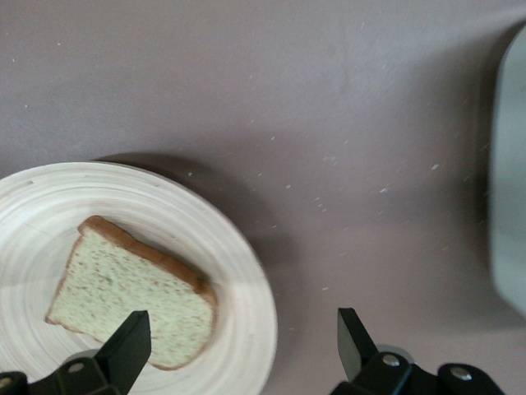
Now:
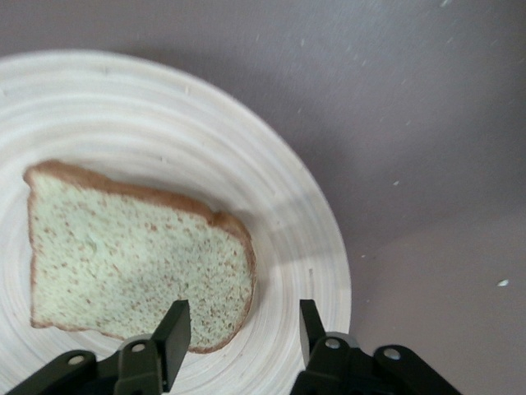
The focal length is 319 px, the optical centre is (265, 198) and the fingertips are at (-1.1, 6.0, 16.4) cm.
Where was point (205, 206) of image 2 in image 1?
[194, 274]
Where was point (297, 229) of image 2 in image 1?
[250, 307]
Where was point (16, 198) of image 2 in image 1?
[63, 232]
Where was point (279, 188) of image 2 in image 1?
[245, 281]
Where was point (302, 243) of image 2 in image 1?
[250, 317]
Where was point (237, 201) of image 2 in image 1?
[215, 277]
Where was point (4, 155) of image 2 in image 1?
[66, 205]
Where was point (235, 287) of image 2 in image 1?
[198, 333]
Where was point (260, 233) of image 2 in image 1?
[225, 301]
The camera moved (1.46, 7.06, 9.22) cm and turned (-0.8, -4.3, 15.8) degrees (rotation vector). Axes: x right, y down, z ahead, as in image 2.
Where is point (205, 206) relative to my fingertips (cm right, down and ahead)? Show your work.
Same point in image 1: (194, 274)
Lens distortion: small
With the camera's turn undone = (194, 274) rotated by (0.8, 4.3, -15.8) degrees = (241, 281)
Shift in y = 281 - 206 = 75 px
Pixels from centre = 281 - 198 = 83 px
Depth = (focal length * move down - pixels from centre * move ahead) / shift = (319 * 7.06 - 83 * 9.22) / 75 = (2252.14 - 765.26) / 75 = 1486.88 / 75 = 19.8 cm
Right of the camera = (x - centre x) * depth / focal length = (205 - 265) * 19.8 / 319 = -3.7 cm
Down from the camera = (y - centre y) * depth / focal length = (206 - 198) * 19.8 / 319 = 0.5 cm
From the fingertips = (right, down, depth) - fingertips = (-3.7, 0.5, 19.8) - (-1.1, 6.0, 16.4) = (-2.6, -5.5, 3.4) cm
Between the fingers? no
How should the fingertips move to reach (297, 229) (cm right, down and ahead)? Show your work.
Same point in image 1: (250, 307)
Lens distortion: small
With the camera's turn undone = (250, 307) rotated by (0.8, 4.3, -15.8) degrees = (303, 299)
Shift in y = 299 - 229 = 70 px
Pixels from centre = 299 - 198 = 101 px
Depth = (focal length * move down - pixels from centre * move ahead) / shift = (319 * 7.06 - 101 * 9.22) / 70 = (2252.14 - 931.22) / 70 = 1320.92 / 70 = 18.9 cm
Right of the camera = (x - centre x) * depth / focal length = (297 - 265) * 18.9 / 319 = 1.9 cm
Down from the camera = (y - centre y) * depth / focal length = (229 - 198) * 18.9 / 319 = 1.8 cm
From the fingertips = (right, down, depth) - fingertips = (1.9, 1.8, 18.9) - (-1.1, 6.0, 16.4) = (3.0, -4.2, 2.5) cm
Between the fingers? no
